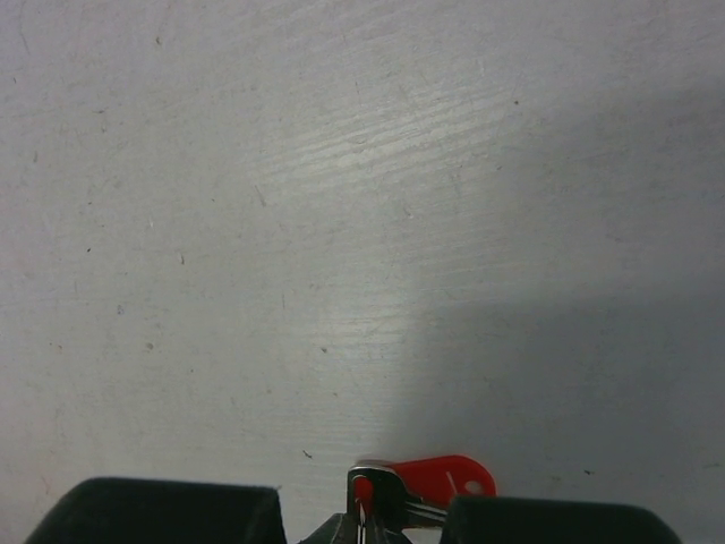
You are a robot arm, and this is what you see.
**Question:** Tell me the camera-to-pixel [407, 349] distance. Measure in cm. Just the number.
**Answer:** 12.9

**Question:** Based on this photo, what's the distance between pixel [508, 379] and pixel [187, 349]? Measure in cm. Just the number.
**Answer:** 10.8

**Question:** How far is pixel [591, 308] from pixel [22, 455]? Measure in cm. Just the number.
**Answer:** 25.6

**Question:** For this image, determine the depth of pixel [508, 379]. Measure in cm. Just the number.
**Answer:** 12.1

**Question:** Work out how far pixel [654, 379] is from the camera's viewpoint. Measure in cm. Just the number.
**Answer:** 10.8

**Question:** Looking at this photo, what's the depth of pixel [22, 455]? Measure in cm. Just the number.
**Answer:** 21.3

